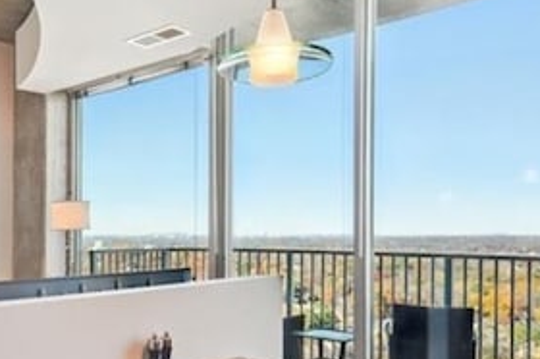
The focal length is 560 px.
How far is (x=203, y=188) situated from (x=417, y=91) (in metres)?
1.82

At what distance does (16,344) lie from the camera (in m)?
1.44

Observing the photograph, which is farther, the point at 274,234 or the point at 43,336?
the point at 274,234

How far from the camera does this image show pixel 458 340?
380 cm

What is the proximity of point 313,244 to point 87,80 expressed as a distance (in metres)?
2.72

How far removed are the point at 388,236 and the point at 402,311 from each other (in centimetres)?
50

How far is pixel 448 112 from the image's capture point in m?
3.86

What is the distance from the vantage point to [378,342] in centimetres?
385

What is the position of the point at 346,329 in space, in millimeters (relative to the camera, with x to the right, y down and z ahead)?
(494, 1043, 4042)

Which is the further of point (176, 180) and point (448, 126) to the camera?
point (176, 180)

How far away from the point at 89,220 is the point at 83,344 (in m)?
3.65

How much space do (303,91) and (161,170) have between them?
164 cm

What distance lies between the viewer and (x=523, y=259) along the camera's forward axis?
370 cm

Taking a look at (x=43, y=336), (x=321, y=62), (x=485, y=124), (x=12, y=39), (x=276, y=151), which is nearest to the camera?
(x=43, y=336)

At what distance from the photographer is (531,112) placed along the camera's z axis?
12.0 feet

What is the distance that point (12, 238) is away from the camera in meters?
5.66

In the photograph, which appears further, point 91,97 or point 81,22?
point 91,97

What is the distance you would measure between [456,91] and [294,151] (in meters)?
1.11

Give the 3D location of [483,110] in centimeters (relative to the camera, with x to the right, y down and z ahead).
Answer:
(121, -39, 378)

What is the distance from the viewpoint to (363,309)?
3.83m

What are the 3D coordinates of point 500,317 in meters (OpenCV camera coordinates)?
(1.36, 0.86, 3.80)

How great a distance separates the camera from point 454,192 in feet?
12.4

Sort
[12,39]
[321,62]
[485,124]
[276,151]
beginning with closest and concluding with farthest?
[321,62] → [485,124] → [276,151] → [12,39]
